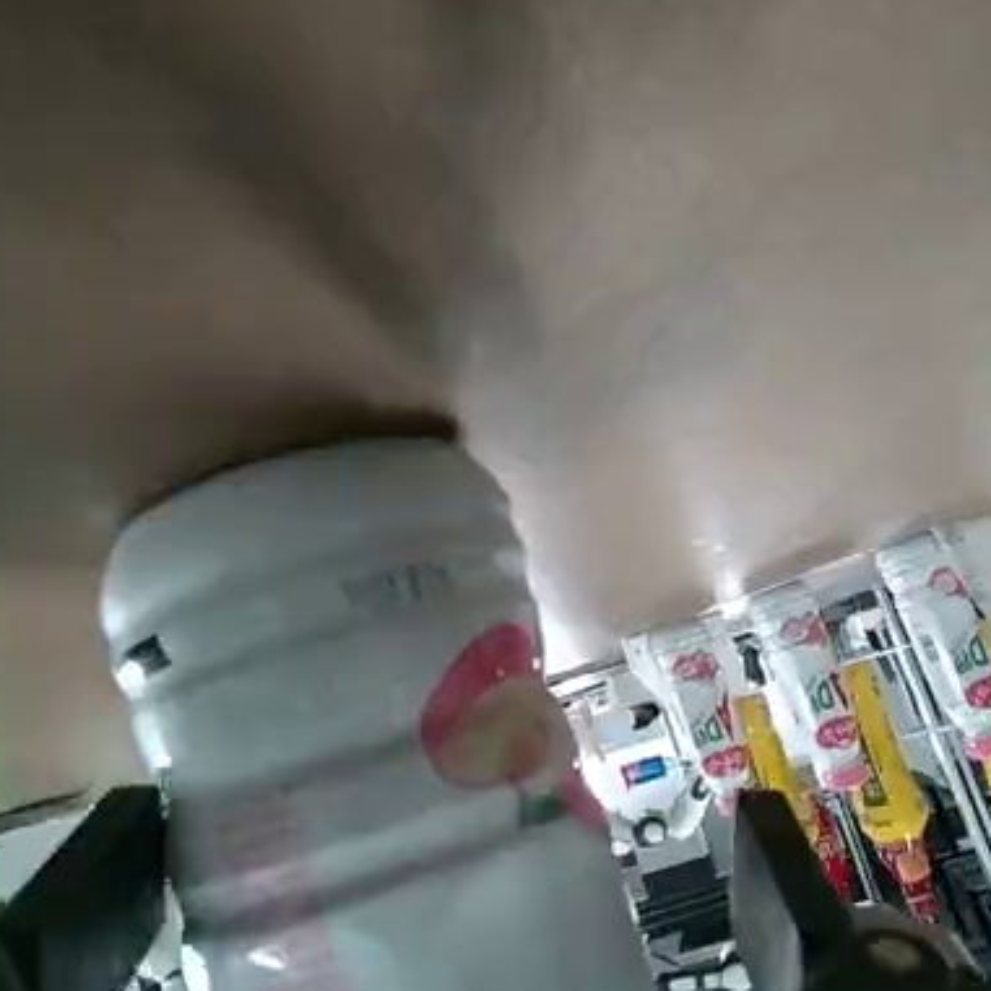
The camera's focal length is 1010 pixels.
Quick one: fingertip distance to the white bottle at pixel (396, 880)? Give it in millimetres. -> The fingertips are 38 mm from the white bottle at pixel (396, 880).
